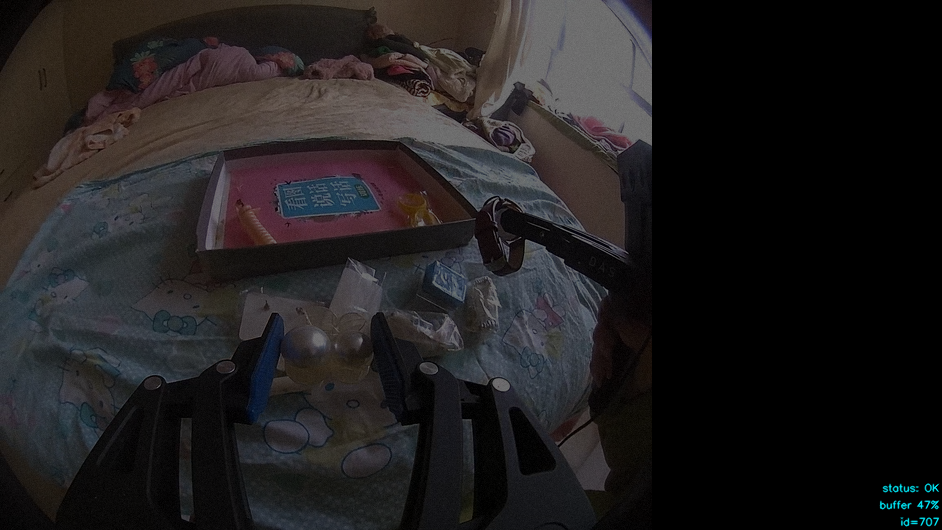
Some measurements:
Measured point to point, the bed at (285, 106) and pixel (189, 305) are 26.8 inches apart.
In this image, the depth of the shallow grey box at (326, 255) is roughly 8.8 inches.
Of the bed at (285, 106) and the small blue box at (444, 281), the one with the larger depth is the bed.
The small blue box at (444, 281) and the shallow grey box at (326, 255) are 4.3 inches apart.
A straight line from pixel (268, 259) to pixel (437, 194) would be 10.1 inches long.
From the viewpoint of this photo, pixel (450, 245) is 10.5 inches away.
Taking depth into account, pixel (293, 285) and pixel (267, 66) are 57.3 inches apart.
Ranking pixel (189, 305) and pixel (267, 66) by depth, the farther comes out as pixel (267, 66).
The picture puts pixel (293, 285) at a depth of 8.6 inches.
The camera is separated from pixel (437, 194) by 12.8 inches.
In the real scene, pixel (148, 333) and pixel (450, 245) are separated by 12.6 inches, point to point.
